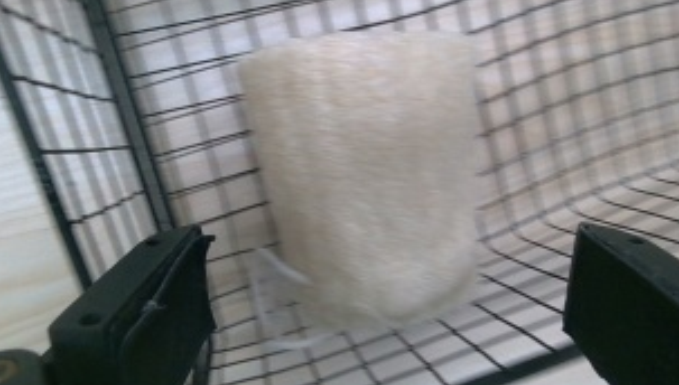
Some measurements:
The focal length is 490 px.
The cream fuzzy roll @ (366,184) and pixel (532,289): which of them is farther from the lens?
=> pixel (532,289)
Pixel (456,128) and pixel (110,227): which of them is farther from the lens?
=> pixel (110,227)
Pixel (429,227) and pixel (554,32): which of them is farther from the lens?
=> pixel (554,32)
Pixel (498,374) and pixel (231,173): which of them is farther from the lens?
=> pixel (231,173)
